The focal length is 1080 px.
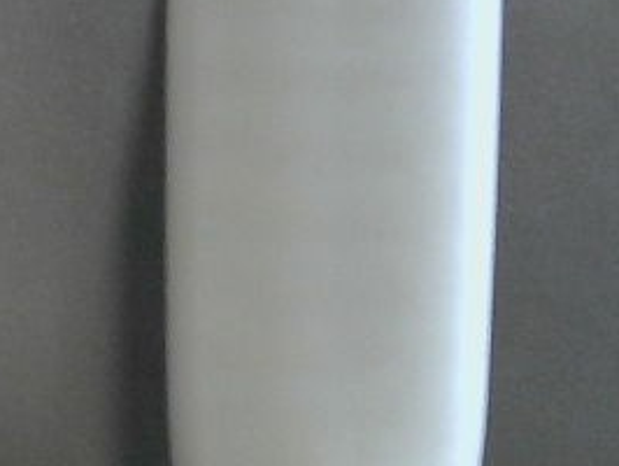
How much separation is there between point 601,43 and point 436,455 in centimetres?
10.5

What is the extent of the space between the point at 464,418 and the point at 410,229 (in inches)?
1.11

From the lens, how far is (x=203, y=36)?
0.164 metres

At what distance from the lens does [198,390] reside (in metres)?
0.155

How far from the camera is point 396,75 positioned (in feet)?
0.521

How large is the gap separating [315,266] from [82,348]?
71mm

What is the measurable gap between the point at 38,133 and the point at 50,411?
5.4cm

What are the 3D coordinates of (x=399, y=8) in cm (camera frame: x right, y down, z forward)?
(1.3, -3.2, 16.1)

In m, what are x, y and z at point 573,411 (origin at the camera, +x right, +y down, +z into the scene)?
(0.052, 0.035, 0.213)

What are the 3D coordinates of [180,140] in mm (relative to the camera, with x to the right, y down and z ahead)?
(-20, -14, 165)

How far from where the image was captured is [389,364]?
151 mm

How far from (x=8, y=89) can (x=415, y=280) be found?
0.323 ft

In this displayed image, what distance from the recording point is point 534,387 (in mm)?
213

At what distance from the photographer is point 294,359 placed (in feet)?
0.494

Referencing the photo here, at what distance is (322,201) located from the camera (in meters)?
0.154

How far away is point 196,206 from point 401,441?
1.79 inches

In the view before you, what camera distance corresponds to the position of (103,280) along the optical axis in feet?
0.680

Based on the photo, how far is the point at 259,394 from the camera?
0.494 ft
